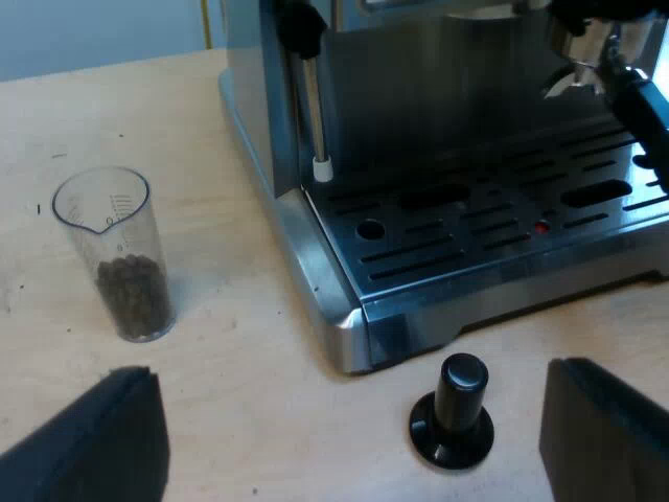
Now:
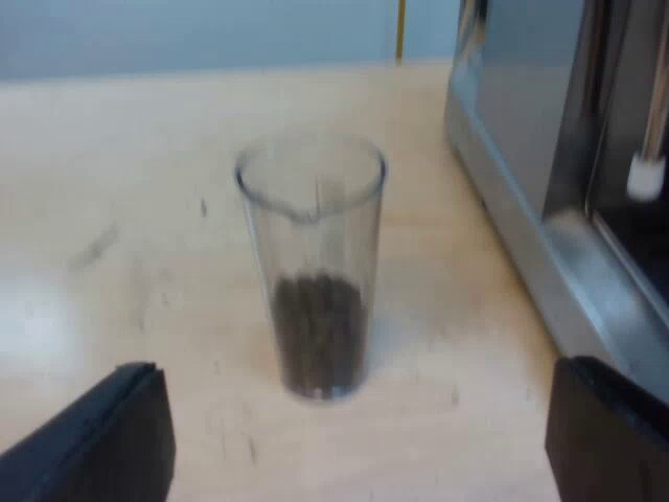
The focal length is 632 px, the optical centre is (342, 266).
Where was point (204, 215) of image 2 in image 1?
[40, 216]
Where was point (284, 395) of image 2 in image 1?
[120, 342]
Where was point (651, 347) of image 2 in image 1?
[330, 276]
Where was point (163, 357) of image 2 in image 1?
[27, 329]
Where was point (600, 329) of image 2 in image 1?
[304, 270]
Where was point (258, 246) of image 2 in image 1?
[78, 252]
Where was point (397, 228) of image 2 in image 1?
[193, 208]
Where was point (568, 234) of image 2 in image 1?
[292, 209]
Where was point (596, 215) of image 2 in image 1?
[307, 190]
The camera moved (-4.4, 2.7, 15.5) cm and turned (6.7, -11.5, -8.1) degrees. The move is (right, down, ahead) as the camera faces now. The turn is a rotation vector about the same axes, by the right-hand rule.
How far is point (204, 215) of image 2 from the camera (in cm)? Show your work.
Same point in image 1: (40, 216)
Lens distortion: small
With the camera's turn undone = (40, 216) rotated by (-6.7, 11.5, 8.1) degrees = (189, 261)
Parallax in y = 261 − 215 = 46 px
Pixels from centre = 261 − 266 = -5 px
Depth = (focal length × move down − pixels from centre × move ahead) ÷ parallax = (632 × 2.7 − (-5) × 15.5) ÷ 46 = (1706.4 − (-77.5)) ÷ 46 = 1783.9 ÷ 46 = 38.8 cm
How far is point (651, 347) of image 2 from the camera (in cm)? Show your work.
Same point in image 1: (330, 276)
Lens distortion: small
With the camera's turn undone = (330, 276) rotated by (-6.7, 11.5, 8.1) degrees = (452, 358)
Parallax in x = 452 − 651 = -199 px
Pixels from centre = 452 − 342 = 110 px
Depth = (focal length × move right − pixels from centre × move ahead) ÷ parallax = (632 × (-4.4) − 110 × 15.5) ÷ (-199) = (-2780.8 − 1705) ÷ (-199) = -4485.8 ÷ (-199) = 22.5 cm
